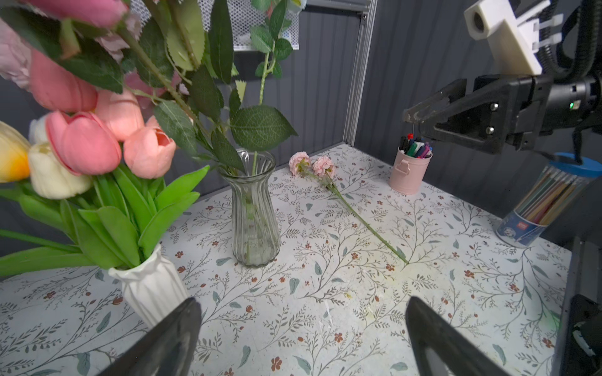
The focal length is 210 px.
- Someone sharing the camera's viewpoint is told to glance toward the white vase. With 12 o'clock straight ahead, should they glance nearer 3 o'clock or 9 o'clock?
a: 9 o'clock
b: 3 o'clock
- a
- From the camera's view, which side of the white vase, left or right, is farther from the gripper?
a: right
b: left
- b
